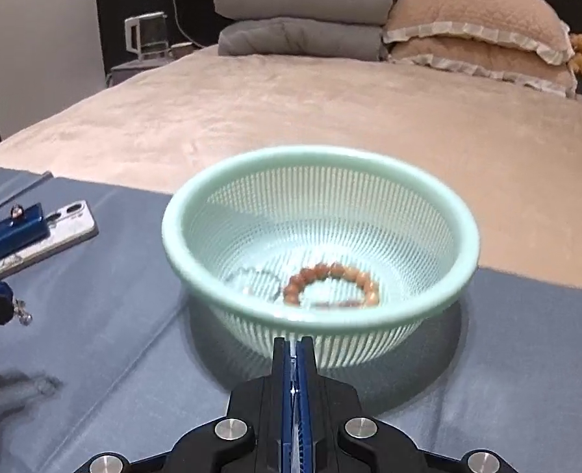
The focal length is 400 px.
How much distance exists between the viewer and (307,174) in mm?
343

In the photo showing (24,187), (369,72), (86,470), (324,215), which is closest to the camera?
(86,470)

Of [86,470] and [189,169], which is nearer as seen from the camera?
[86,470]

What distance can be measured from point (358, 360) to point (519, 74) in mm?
1254

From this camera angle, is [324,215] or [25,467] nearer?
[25,467]

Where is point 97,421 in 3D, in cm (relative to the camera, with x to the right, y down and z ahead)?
(-11.6, 11.1, 20.3)

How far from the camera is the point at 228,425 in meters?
0.08

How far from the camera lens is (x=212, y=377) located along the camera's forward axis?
238mm

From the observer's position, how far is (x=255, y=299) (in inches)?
7.34

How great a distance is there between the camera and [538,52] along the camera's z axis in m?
1.00

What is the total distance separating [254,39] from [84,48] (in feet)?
3.98

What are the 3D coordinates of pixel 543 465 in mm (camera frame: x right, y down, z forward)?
(147, 130, 169)

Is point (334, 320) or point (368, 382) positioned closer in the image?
point (334, 320)

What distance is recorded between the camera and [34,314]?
0.28 meters

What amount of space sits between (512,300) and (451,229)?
0.09m

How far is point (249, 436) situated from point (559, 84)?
1385 mm

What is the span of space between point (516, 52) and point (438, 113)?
68.2cm

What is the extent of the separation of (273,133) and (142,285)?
0.35 metres

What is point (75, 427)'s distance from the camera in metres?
0.20

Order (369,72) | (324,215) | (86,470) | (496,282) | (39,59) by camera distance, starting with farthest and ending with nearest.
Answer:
(39,59) > (369,72) > (324,215) > (496,282) > (86,470)

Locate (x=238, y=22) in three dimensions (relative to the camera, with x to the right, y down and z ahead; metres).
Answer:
(-0.185, -0.777, 1.298)

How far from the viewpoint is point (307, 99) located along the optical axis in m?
0.75

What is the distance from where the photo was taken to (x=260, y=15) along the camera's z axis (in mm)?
1247
